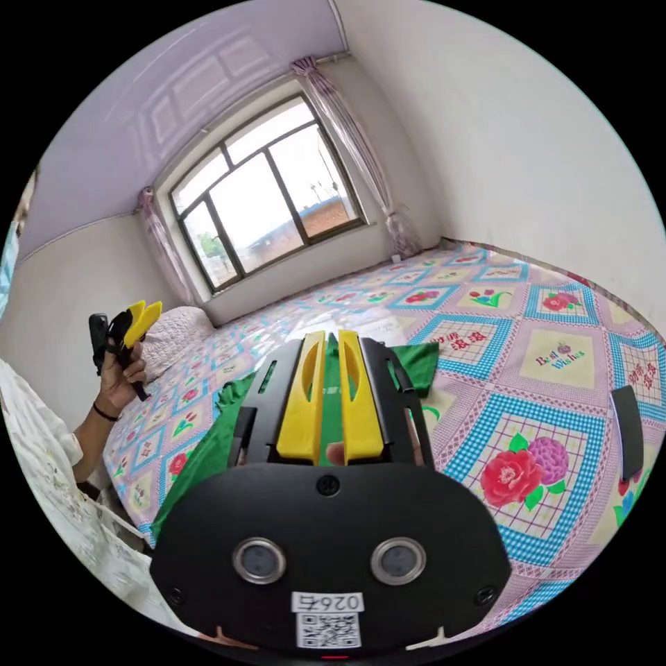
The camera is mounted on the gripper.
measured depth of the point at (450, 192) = 121.6 cm
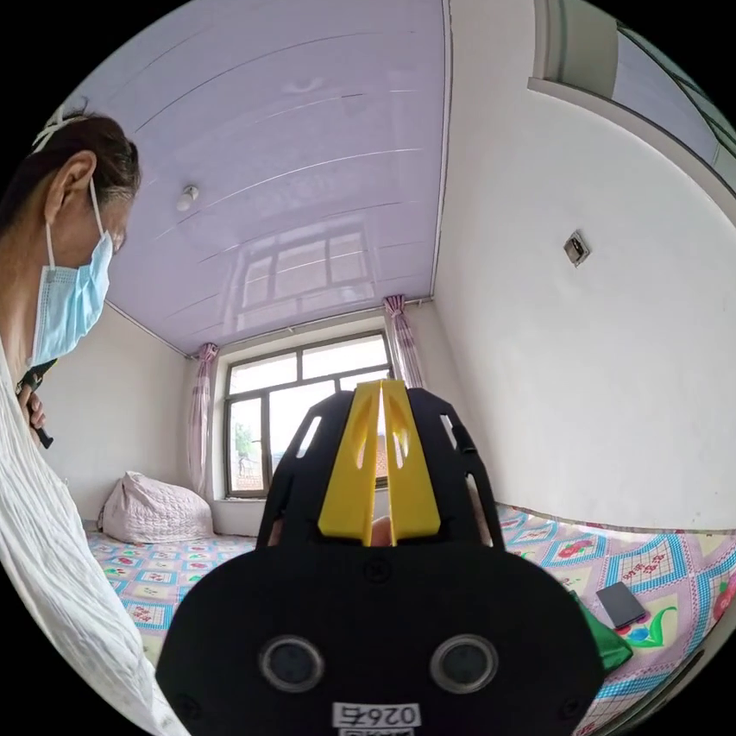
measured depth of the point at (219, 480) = 285.6 cm
